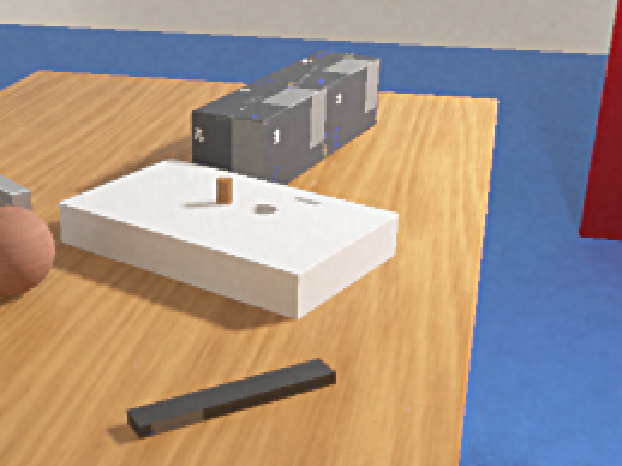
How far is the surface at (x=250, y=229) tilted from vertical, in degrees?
about 90°
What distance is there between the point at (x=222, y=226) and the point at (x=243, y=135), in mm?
about 137 mm
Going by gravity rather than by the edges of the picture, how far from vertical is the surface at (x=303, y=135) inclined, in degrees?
about 0°
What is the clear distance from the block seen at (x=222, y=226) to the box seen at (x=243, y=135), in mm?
about 19 mm
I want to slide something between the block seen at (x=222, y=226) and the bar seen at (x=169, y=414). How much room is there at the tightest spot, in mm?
about 61 mm
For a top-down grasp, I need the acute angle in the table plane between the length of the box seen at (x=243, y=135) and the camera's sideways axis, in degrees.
about 65°
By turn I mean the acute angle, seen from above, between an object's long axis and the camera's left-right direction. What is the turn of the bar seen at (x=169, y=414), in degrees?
about 32°
